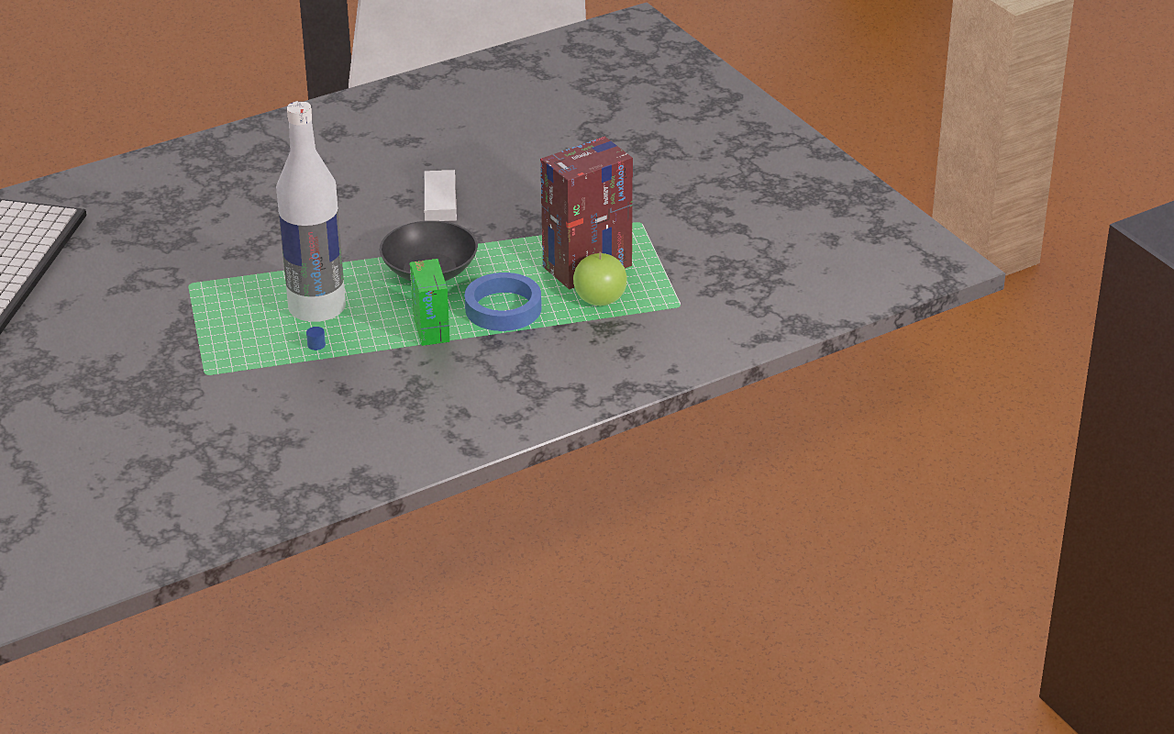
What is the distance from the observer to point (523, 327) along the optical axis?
3.07m

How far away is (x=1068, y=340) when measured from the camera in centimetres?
441.7

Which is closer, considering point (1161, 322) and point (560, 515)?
point (1161, 322)

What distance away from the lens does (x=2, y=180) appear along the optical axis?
16.077 ft

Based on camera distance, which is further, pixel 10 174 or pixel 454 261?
pixel 10 174

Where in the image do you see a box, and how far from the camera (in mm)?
[429,302], 2996 mm

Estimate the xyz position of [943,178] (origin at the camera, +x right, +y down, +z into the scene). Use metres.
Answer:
(0.694, -0.367, 4.575)

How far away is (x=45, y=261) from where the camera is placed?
3174 mm

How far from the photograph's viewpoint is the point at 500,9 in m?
4.52

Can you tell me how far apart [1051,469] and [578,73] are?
3.785 ft

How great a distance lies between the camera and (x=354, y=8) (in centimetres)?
550.1

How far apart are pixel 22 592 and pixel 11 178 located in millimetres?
2406

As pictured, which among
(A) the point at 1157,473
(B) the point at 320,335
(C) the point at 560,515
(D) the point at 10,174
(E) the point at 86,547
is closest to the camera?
(E) the point at 86,547

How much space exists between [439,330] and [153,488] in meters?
0.44

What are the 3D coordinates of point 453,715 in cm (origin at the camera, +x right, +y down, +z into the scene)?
(-20.6, 53.8, 363.3)

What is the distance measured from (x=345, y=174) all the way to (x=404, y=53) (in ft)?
3.45

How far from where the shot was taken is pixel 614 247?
3142 mm

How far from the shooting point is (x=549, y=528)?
3990 millimetres
